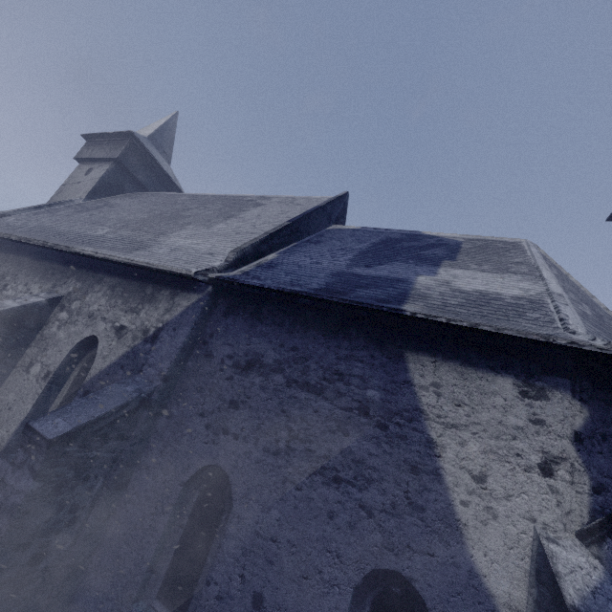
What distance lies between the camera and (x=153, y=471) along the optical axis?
525cm

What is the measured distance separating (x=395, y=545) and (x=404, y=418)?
1.50 meters

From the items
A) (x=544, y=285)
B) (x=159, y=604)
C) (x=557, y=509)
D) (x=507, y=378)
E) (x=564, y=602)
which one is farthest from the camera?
(x=544, y=285)

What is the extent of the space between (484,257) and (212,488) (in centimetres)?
741

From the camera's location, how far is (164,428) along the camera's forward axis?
5539 millimetres

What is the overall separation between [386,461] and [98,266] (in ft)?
26.3

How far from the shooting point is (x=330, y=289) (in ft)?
18.7

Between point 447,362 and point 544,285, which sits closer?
point 447,362

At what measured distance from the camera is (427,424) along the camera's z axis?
4223 millimetres

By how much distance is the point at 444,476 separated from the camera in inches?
154

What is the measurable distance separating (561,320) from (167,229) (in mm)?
9796

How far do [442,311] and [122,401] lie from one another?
17.6 feet

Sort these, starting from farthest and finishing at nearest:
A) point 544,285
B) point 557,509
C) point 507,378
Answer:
point 544,285
point 507,378
point 557,509

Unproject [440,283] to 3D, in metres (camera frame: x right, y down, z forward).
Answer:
(2.56, -0.43, 5.84)

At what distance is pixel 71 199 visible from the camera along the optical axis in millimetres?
14992

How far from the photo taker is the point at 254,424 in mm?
5027

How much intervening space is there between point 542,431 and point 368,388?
7.16 feet

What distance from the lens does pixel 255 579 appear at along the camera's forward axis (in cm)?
410

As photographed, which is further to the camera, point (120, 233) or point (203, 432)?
point (120, 233)

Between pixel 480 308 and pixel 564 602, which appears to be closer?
pixel 564 602

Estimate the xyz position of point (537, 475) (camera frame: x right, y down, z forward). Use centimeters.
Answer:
(275, 201, 362)

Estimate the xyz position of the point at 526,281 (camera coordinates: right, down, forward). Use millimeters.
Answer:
(4198, -464, 5828)

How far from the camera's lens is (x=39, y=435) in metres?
4.27
